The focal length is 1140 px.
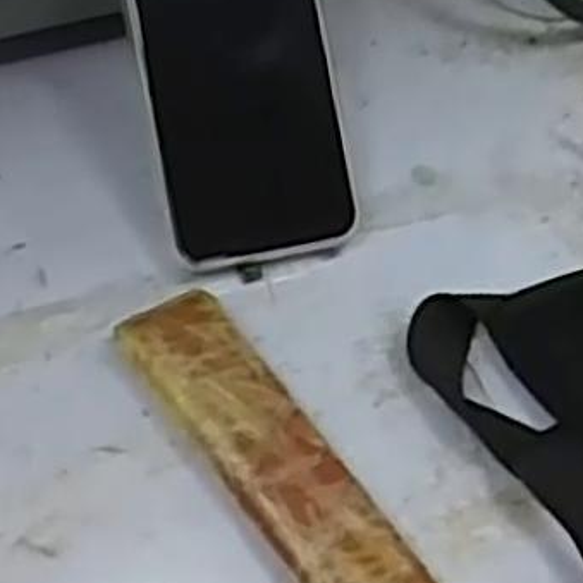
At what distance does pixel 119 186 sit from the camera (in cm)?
45.1

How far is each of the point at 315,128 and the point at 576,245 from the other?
116 millimetres

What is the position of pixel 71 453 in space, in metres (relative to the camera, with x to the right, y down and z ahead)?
(-0.075, 0.055, 0.384)

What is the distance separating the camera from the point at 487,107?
0.515 metres

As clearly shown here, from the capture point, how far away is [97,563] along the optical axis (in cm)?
36.3

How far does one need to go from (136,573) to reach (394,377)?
120mm

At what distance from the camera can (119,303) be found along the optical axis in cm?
42.3

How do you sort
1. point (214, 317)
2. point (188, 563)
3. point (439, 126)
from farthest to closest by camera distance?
point (439, 126)
point (214, 317)
point (188, 563)

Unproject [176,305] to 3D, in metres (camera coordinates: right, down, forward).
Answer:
(-0.042, 0.005, 0.410)

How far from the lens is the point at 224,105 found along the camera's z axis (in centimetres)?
43.4

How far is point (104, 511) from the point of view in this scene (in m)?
0.374

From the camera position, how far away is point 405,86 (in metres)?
0.512

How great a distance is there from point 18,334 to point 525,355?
0.184m

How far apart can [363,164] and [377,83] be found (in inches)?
1.90

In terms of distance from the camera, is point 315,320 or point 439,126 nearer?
point 315,320

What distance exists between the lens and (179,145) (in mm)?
428

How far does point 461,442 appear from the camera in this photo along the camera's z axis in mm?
408

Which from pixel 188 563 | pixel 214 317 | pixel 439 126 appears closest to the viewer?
pixel 188 563

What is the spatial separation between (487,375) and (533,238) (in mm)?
73

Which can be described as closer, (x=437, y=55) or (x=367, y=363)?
(x=367, y=363)

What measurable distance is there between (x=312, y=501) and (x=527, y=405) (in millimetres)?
96

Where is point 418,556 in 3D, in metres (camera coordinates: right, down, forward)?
(0.041, 0.087, 0.378)
